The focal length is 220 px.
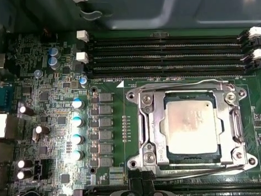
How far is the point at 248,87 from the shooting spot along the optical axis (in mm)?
190

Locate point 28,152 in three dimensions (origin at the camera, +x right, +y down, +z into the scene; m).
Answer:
(-0.083, 0.045, 0.176)

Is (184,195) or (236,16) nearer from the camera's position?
(184,195)

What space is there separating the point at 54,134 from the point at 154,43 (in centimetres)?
11.6

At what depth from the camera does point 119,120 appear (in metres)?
0.183

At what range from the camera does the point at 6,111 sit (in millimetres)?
181

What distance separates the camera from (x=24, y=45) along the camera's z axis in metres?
0.199

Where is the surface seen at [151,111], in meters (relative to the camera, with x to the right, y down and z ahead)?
(0.017, 0.011, 0.180)

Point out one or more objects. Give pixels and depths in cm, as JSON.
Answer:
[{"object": "locking levers", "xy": [194, 82], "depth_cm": 18.7}, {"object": "cpu cover", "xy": [236, 125], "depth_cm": 17.6}]

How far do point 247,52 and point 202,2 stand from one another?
2.35 inches

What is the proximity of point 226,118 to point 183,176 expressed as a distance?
5.8 centimetres

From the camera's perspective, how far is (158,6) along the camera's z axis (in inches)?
7.00

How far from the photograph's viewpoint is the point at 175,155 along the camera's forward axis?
0.171m

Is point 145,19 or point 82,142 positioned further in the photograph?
point 145,19

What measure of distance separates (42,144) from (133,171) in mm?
78

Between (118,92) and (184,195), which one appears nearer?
(184,195)

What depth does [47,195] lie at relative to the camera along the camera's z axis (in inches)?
6.65

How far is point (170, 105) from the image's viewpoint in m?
0.178
